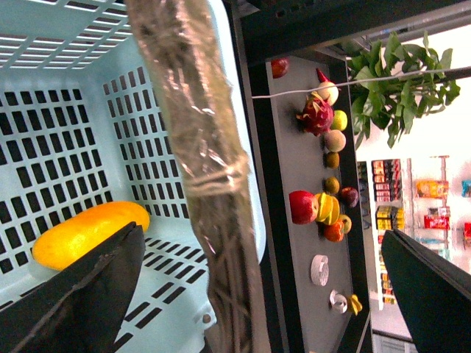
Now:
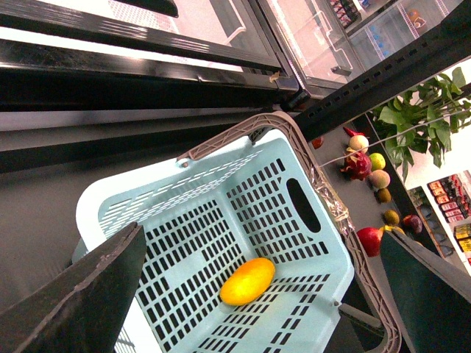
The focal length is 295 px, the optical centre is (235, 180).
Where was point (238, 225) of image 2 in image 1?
[113, 143]
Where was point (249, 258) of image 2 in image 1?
[118, 197]
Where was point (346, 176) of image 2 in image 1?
[301, 125]
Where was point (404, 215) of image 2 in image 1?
[344, 185]
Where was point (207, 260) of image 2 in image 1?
[27, 186]
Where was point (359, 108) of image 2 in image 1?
[350, 25]
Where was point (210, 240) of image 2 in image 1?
[46, 155]
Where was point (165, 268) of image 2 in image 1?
out of view
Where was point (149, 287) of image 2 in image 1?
out of view
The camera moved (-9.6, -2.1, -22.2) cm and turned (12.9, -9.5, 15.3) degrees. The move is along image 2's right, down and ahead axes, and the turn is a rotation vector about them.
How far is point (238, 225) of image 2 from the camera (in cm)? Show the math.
Match in image 1: (113, 143)
Lens distortion: small
With the camera's turn undone = (113, 143) rotated by (-12.9, 9.5, -15.3) degrees = (169, 235)
Disparity in x = 169 - 238 = -69 px
Pixels from centre = 169 - 235 = -66 px
Depth = (focal length * move right - pixels from centre * move ahead) / disparity = (295 * (-9.6) - (-66) * (-22.2)) / (-69) = (-2832 - 1465.2) / (-69) = -4297.2 / (-69) = 62.3 cm
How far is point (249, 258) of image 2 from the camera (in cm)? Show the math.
Match in image 1: (118, 197)
Lens distortion: small
With the camera's turn undone = (118, 197) rotated by (-12.9, 9.5, -15.3) degrees = (184, 287)
Disparity in x = 184 - 249 = -65 px
Pixels from centre = 184 - 235 = -51 px
Depth = (focal length * move right - pixels from centre * move ahead) / disparity = (295 * (-9.6) - (-51) * (-22.2)) / (-65) = (-2832 - 1132.2) / (-65) = -3964.2 / (-65) = 61.0 cm
